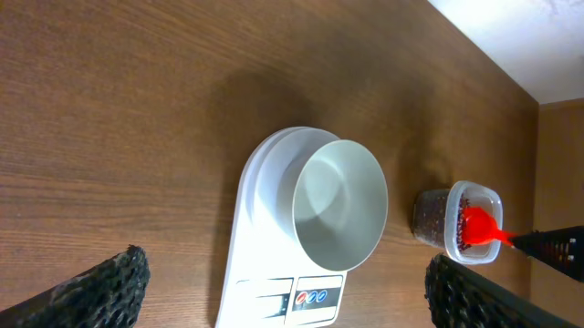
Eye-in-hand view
What's the left-right and up-down distance between where the gripper is pointing and the scale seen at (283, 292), in meters? Number only. Count right and up as positive.
=> [-0.009, -0.186]
how far forward must the claw go to be level with the scale
Answer in meters. Number only.
=> 0.149
